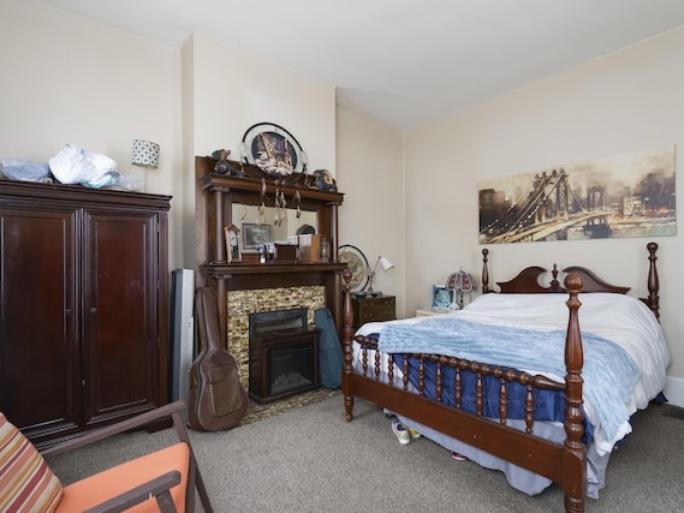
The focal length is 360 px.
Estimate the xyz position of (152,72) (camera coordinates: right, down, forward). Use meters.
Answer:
(-1.72, -1.67, 3.31)

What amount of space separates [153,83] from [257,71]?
953 mm

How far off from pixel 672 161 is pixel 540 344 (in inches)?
90.9

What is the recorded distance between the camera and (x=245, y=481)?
2032 mm

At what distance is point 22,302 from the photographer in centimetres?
227

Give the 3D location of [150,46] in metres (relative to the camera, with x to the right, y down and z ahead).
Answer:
(-1.73, -1.91, 3.32)

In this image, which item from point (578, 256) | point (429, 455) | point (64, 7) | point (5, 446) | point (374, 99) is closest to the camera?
point (5, 446)

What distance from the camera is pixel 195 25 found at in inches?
121

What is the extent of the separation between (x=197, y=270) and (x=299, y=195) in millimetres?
1203

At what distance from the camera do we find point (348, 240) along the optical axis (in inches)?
181

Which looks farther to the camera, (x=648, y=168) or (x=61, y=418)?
(x=648, y=168)

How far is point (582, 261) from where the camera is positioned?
350cm

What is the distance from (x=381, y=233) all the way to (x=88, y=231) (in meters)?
3.36

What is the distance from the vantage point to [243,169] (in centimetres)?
340

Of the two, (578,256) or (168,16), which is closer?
(168,16)

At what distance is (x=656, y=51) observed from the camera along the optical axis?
3099 millimetres

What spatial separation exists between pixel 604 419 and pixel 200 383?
7.97 ft

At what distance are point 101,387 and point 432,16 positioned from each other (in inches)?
146

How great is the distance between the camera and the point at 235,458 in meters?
2.28

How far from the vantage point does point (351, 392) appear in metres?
2.76

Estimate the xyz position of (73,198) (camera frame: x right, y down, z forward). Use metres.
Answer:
(-1.76, -0.38, 2.41)

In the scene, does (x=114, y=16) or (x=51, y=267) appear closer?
(x=51, y=267)

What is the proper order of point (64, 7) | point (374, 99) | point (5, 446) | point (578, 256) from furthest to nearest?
point (374, 99) → point (578, 256) → point (64, 7) → point (5, 446)
